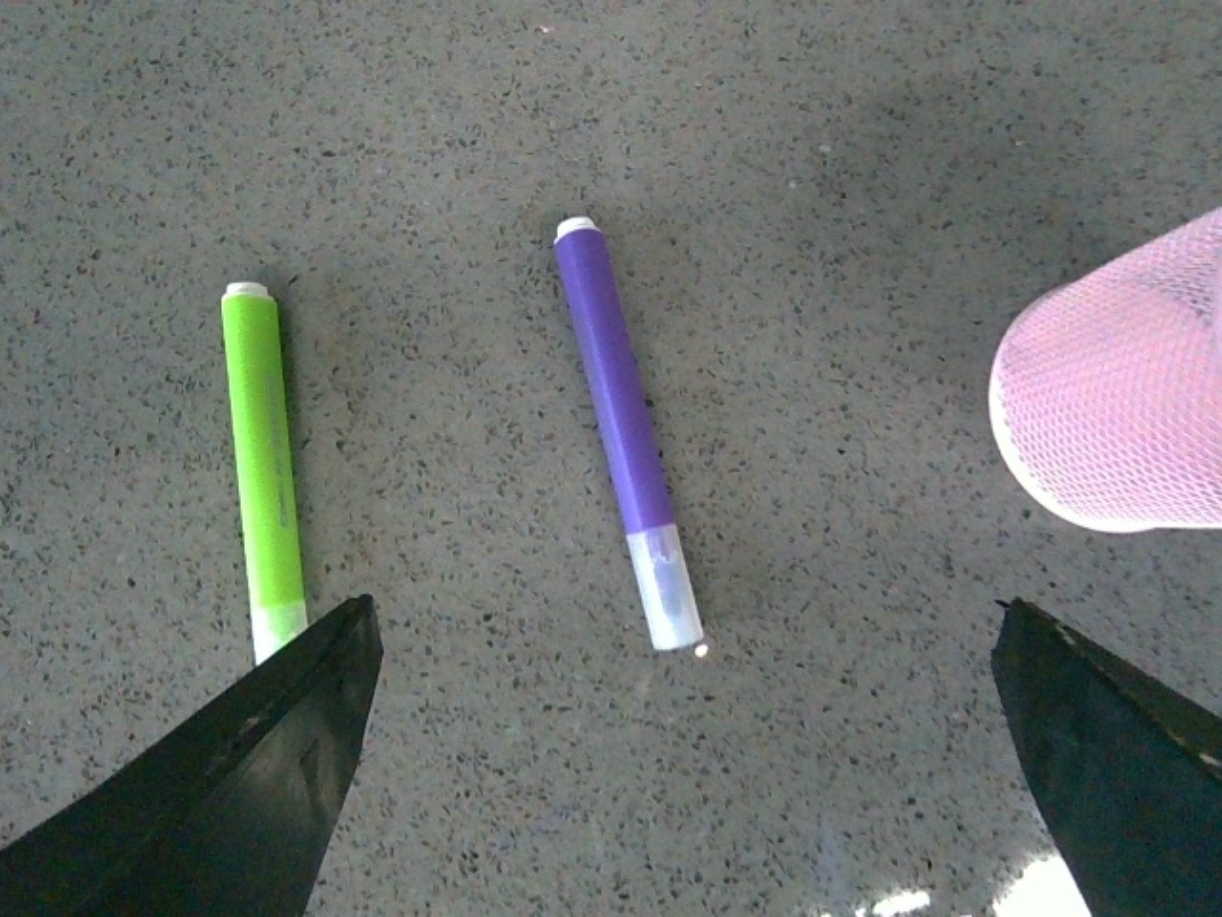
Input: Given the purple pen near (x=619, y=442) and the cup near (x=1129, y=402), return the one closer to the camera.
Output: the cup
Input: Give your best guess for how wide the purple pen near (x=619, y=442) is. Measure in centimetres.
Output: 1.5 centimetres
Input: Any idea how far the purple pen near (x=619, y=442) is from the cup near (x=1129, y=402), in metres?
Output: 0.129 metres
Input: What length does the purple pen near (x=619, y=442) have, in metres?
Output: 0.132 metres
